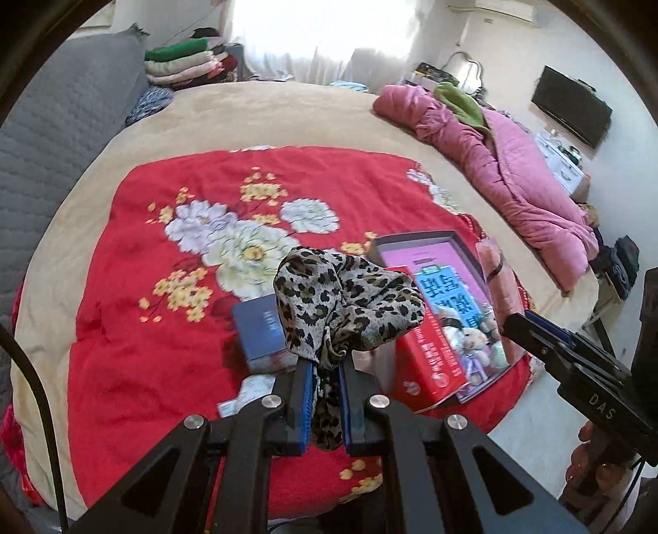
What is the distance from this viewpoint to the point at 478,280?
460mm

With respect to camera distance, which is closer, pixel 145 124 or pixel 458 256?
pixel 458 256

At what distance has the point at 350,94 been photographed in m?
1.270

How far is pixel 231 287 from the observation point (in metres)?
0.354

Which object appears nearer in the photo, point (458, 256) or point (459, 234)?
point (458, 256)

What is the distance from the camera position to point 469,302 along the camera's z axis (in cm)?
42.4

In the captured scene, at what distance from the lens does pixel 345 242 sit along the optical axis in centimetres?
45.1

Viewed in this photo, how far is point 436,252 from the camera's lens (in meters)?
0.482

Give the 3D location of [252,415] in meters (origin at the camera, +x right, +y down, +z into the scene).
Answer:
(-0.023, 0.040, 0.070)

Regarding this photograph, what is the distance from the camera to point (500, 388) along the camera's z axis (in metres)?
0.339

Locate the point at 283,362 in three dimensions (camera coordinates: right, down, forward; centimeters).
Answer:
(-5.1, 9.0, 28.9)

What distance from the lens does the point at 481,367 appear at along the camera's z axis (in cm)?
30.7

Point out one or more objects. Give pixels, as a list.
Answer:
- curtained window (312, 37)

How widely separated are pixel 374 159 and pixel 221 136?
48.1cm

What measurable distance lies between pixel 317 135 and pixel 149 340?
2.499ft

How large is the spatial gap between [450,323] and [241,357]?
11.79 inches

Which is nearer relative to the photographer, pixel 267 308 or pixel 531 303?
pixel 267 308

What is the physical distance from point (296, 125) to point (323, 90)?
803 millimetres
